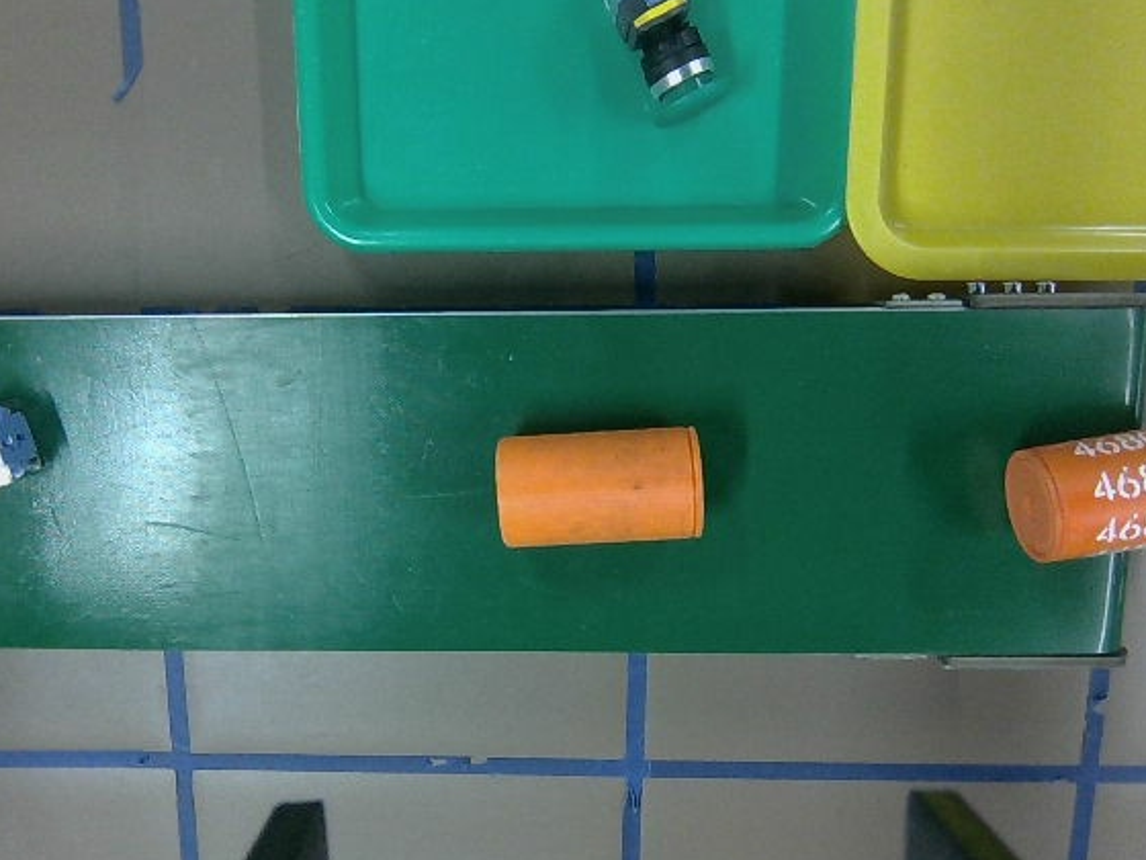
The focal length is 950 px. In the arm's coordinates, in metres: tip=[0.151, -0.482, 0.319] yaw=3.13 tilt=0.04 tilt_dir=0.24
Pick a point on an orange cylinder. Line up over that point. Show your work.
Orange cylinder: at (606, 486)
Where the gripper would land: (595, 547)
Error right in the image ≈ 0.005 m
Error up in the image ≈ 0.026 m
Image right, in the arm's axes = (cos(yaw), sin(yaw)) = (cos(3.13), sin(3.13)) = (-1.000, 0.012)
Image up, in the arm's axes = (-sin(yaw), cos(yaw)) = (-0.012, -1.000)
Move = error right × image right + error up × image up = 0.005 × (-1.000, 0.012) + 0.026 × (-0.012, -1.000) = (-0.005, -0.026) m
New position = tip + move = (0.151, -0.482) + (-0.005, -0.026) = (0.146, -0.508) m
Distance to move = √((-0.005)² + (-0.026)²) = 0.026 m
Lined up before the move (within 0.02 m)? 0.026 ≥ 0.02, so no
